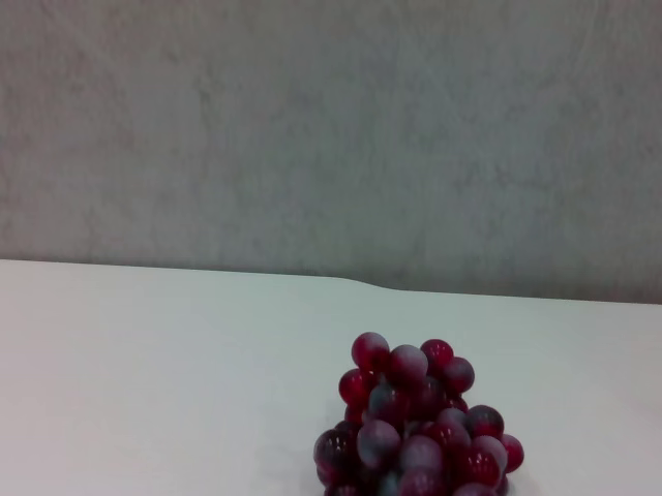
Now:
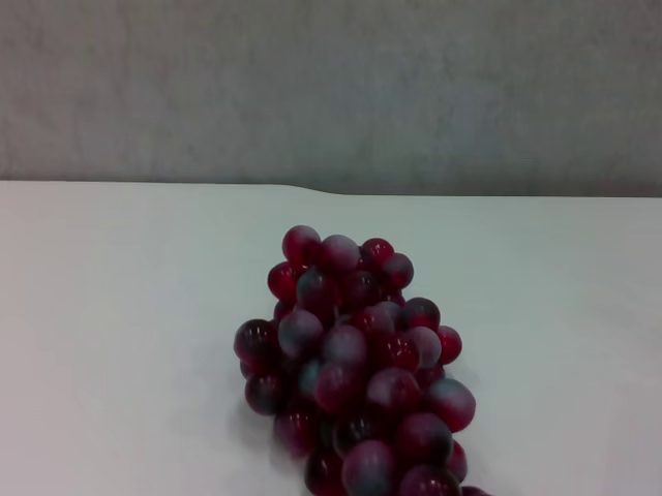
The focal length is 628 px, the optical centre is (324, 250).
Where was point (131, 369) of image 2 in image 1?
[207, 456]
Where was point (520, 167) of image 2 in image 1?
[570, 271]
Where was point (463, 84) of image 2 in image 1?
[515, 191]
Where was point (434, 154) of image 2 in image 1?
[485, 255]
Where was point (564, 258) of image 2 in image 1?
[617, 366]
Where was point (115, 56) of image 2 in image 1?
[196, 157]
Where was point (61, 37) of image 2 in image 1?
[150, 140]
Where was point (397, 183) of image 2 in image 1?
[448, 281]
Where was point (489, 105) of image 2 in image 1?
[540, 212]
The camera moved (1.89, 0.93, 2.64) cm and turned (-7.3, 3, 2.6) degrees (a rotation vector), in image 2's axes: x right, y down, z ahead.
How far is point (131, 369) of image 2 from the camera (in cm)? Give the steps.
In image 1: (207, 456)
Lens distortion: small
With the camera's turn undone = (207, 456) rotated by (7.3, -3, -2.6) degrees = (185, 378)
Disparity in x = 185 - 131 = 54 px
Pixels from centre = 185 - 324 = -139 px
Depth = (focal length · move right - pixels from centre · move ahead) / disparity = (628 · 1.89 - (-139) · 2.64) / 54 = (1186.92 - (-366.96)) / 54 = 1553.88 / 54 = 28.8 cm
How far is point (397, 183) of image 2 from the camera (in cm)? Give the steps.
In image 1: (448, 281)
Lens distortion: small
With the camera's turn undone = (448, 281) rotated by (7.3, -3, -2.6) degrees = (414, 196)
Disparity in x = 414 - 397 = 17 px
Pixels from centre = 414 - 324 = 90 px
Depth = (focal length · move right - pixels from centre · move ahead) / disparity = (628 · 1.89 - 90 · 2.64) / 17 = (1186.92 - 237.6) / 17 = 949.32 / 17 = 55.8 cm
